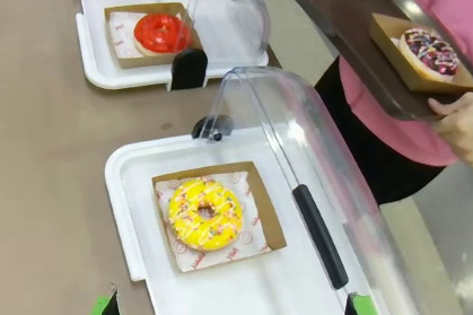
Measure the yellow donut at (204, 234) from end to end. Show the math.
Real span ≈ 9.2 cm
Endpoints: (168, 213), (242, 213)
Span in the image = 242 - 168 = 74 px
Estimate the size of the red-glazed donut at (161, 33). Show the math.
Real span ≈ 9.2 cm
Endpoints: (134, 33), (190, 33)
Span in the image = 190 - 134 = 56 px
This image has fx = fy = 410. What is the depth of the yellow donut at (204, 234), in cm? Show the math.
Distance from the camera = focal length * real span / span in the image = 410 * 9.2 / 74 = 51.0 cm
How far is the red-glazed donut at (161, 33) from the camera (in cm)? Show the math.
Distance from the camera = focal length * real span / span in the image = 410 * 9.2 / 56 = 67.4 cm
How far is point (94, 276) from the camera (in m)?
0.464
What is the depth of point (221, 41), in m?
0.698
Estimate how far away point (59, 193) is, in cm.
50.0
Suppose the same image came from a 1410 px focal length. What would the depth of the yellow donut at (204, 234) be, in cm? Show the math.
Distance from the camera = focal length * real span / span in the image = 1410 * 9.2 / 74 = 175.3 cm
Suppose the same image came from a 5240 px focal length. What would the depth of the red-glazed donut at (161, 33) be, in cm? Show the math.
Distance from the camera = focal length * real span / span in the image = 5240 * 9.2 / 56 = 860.9 cm
